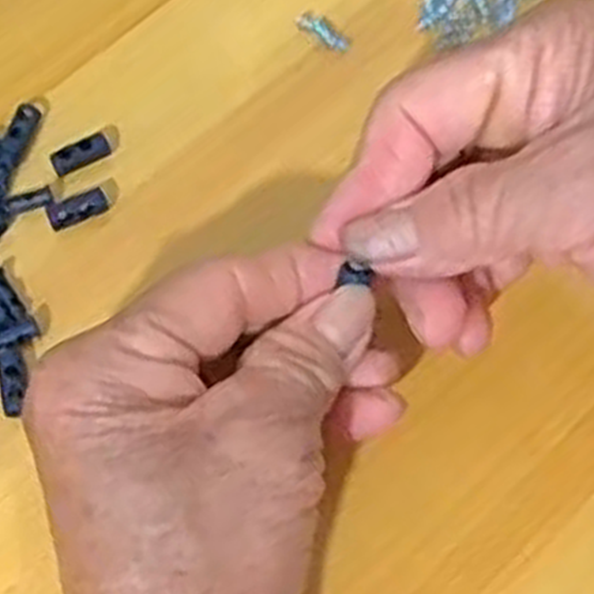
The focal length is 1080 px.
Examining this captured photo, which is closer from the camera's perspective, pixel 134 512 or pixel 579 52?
pixel 134 512

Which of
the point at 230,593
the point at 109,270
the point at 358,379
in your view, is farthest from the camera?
the point at 109,270

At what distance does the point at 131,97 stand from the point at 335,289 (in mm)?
113

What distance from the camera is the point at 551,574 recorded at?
286mm

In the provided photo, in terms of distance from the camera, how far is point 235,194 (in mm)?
332

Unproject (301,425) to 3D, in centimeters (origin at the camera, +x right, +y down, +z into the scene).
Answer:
(0.1, 2.8, 23.5)

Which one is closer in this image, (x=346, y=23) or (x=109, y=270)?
(x=109, y=270)

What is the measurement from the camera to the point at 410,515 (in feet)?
0.965

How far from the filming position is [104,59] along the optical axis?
346 mm

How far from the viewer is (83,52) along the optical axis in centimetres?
34.7

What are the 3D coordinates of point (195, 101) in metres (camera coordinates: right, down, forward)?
(-0.032, -0.062, 0.344)

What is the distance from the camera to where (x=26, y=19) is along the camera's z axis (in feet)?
1.157

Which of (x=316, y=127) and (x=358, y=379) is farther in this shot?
(x=316, y=127)

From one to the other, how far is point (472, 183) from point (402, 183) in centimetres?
1.8

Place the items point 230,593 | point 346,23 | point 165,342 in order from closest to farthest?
point 230,593 → point 165,342 → point 346,23

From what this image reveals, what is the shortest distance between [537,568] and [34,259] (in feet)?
0.540

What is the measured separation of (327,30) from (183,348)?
155 millimetres

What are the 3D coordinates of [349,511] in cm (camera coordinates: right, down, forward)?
(1.4, 5.8, 29.3)

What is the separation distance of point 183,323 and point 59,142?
11.2 cm

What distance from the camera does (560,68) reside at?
25.8 centimetres

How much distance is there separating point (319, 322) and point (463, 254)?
0.038 m

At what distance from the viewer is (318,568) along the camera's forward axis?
0.939 ft

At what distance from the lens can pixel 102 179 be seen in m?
0.330
